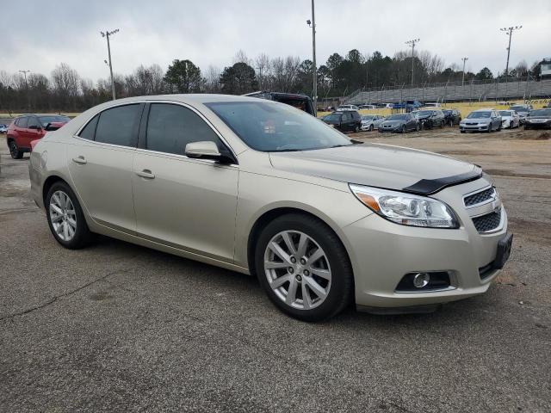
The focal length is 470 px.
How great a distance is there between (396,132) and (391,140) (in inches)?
276

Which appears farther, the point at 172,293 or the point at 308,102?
the point at 308,102

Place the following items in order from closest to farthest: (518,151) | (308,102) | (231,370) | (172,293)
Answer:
(231,370)
(172,293)
(308,102)
(518,151)

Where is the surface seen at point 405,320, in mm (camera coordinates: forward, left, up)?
(3367, -925, -815)

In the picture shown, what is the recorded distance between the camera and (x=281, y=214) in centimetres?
335

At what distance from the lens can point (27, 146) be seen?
56.2 feet

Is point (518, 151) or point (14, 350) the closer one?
point (14, 350)

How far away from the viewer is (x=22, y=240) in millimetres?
5578

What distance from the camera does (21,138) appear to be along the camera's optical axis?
56.2ft

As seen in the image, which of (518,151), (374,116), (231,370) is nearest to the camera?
(231,370)

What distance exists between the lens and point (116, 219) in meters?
4.48

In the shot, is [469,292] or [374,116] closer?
[469,292]

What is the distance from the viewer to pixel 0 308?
12.0ft

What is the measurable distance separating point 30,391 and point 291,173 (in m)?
2.05

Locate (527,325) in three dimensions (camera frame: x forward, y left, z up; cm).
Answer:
(326, -174, -83)

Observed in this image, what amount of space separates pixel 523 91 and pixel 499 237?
76.1m

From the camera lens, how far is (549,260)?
462 cm

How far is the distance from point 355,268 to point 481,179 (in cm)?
127

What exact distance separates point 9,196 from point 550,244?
9.04 metres

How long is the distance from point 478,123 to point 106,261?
96.9 ft

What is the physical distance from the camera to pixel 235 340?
312 cm

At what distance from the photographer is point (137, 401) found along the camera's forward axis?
2496mm

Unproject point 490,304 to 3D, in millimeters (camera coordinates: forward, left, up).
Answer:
(3621, -1650, -750)
